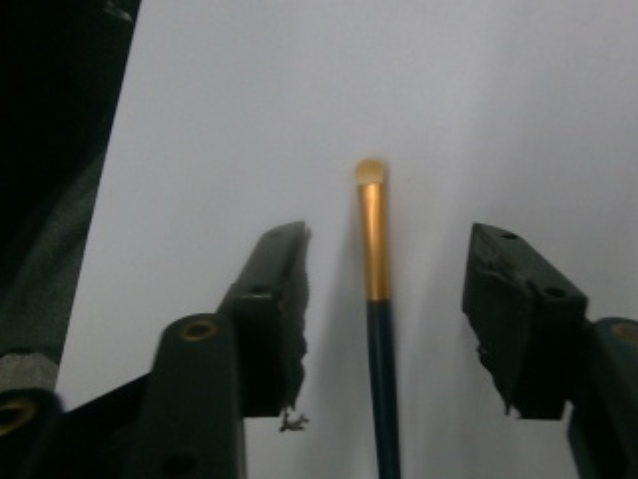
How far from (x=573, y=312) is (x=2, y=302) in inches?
9.92

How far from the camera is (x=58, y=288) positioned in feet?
0.696

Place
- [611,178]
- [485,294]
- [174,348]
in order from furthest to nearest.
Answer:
1. [611,178]
2. [485,294]
3. [174,348]

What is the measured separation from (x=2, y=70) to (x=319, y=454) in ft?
0.618

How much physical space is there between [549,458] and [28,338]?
23.7 centimetres

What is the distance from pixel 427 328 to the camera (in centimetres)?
13.7

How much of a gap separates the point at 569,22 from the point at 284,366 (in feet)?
0.451

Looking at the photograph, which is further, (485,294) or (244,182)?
(244,182)

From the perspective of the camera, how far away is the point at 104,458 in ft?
0.205

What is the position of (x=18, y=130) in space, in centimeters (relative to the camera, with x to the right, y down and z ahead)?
(-12.7, -4.6, 19.0)

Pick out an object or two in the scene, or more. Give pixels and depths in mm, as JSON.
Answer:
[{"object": "slim brush", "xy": [373, 248], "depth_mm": 132}]

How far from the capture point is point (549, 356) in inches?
2.76

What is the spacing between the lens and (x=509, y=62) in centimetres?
13.5

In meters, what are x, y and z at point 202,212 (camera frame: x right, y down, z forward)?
(-0.038, -0.009, 0.145)

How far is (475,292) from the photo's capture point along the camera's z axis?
0.094 meters

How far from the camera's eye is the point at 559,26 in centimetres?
13.3

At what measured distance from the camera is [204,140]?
145mm

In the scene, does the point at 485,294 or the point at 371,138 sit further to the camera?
the point at 371,138
